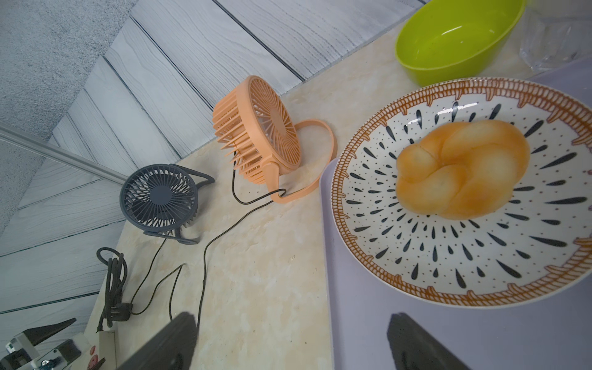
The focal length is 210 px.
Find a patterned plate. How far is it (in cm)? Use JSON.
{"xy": [502, 258], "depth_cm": 16.1}
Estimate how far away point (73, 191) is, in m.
0.619
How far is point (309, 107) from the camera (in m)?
0.380
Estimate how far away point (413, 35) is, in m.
0.253
